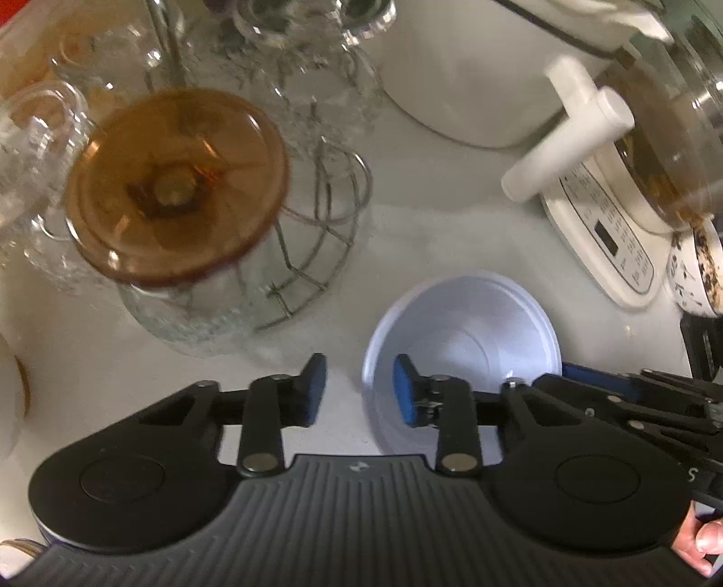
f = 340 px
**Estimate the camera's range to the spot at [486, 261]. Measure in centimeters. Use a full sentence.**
The distance between the lens and the spot at [486, 261] is 22.4 centimetres.

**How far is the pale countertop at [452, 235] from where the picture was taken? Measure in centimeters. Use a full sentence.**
The range from the camera to the pale countertop at [452, 235] is 22.3 centimetres.

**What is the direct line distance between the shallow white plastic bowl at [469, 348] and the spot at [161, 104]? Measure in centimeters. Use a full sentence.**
Between the shallow white plastic bowl at [469, 348] and the spot at [161, 104], the distance is 19.1 centimetres.

